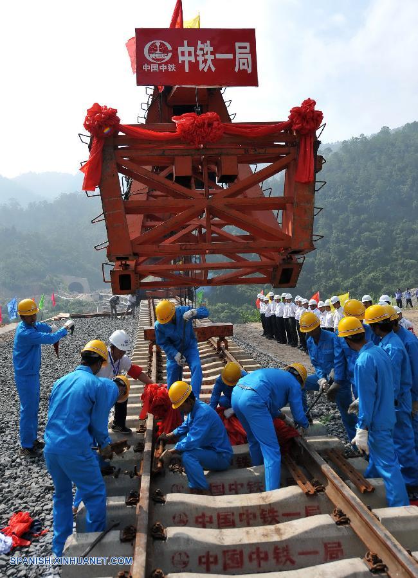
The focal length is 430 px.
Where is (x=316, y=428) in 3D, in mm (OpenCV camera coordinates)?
(1098, 1426, 4398)

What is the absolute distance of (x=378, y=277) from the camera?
59438mm

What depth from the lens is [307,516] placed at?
123 inches

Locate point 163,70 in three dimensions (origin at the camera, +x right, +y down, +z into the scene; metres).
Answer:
(-0.51, -2.43, 4.79)

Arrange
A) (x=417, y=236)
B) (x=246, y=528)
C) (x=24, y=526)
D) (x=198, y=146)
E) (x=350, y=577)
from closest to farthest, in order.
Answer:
1. (x=350, y=577)
2. (x=246, y=528)
3. (x=24, y=526)
4. (x=198, y=146)
5. (x=417, y=236)

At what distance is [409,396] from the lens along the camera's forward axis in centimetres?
405

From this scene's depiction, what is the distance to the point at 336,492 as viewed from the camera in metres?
3.08

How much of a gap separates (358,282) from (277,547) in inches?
2425

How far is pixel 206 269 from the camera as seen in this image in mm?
5523

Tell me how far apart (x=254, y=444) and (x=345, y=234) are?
7458cm

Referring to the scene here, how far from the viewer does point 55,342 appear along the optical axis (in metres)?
5.62

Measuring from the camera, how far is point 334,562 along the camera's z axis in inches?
96.1

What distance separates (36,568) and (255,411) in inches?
77.0

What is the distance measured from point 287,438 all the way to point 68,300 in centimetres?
7377

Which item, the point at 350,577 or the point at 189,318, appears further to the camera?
the point at 189,318

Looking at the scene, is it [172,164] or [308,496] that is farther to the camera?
[172,164]

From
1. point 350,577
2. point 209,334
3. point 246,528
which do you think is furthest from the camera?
point 209,334

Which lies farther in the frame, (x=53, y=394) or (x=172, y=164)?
(x=172, y=164)

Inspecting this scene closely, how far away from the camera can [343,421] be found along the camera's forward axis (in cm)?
495

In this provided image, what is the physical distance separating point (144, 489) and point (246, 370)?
355cm

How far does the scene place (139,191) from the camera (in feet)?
20.3

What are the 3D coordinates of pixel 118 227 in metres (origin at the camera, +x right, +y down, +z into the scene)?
(-0.98, -0.67, 4.66)

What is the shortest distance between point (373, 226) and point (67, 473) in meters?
78.5
